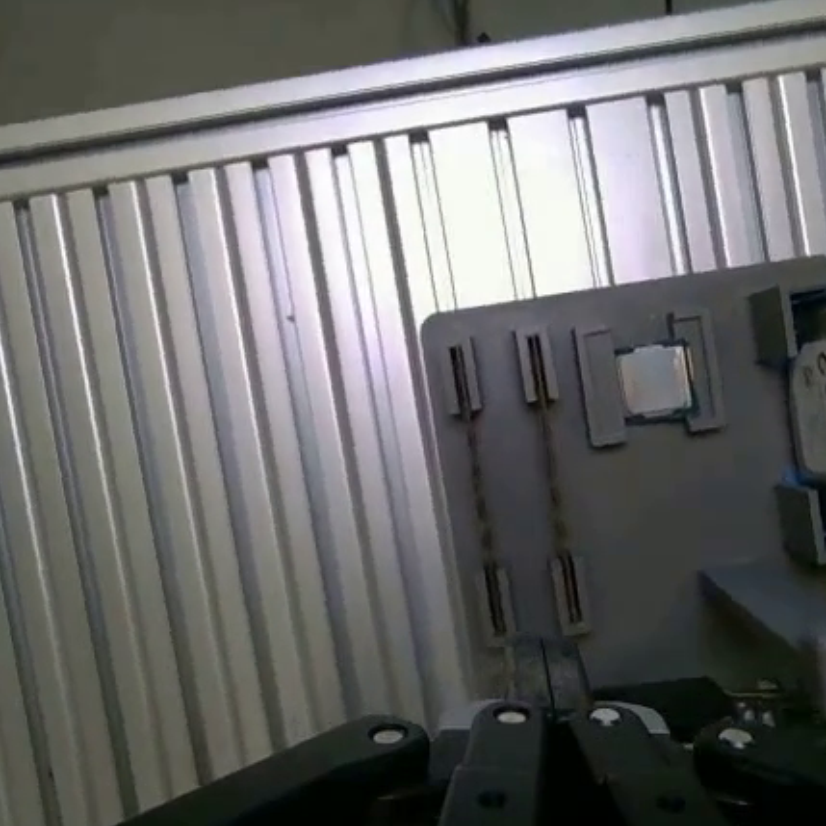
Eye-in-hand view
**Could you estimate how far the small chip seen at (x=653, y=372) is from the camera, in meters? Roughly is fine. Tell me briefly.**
The depth of the small chip seen at (x=653, y=372) is 0.36 m.

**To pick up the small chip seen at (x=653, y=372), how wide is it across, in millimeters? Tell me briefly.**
To fit around the small chip seen at (x=653, y=372), the fingers should spread 32 mm.

